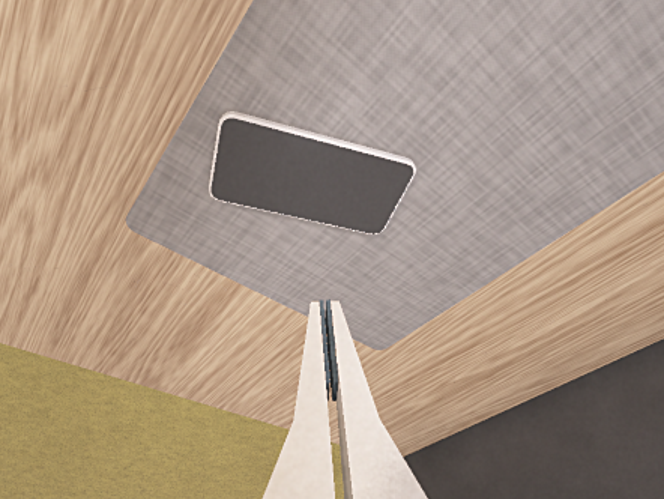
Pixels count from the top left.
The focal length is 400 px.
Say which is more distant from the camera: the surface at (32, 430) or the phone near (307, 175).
surface at (32, 430)

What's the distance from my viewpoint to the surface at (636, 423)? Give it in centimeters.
52.3

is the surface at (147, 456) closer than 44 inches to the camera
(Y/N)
N

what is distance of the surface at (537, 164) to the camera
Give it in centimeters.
34.4

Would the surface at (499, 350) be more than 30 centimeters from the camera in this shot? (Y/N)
Y

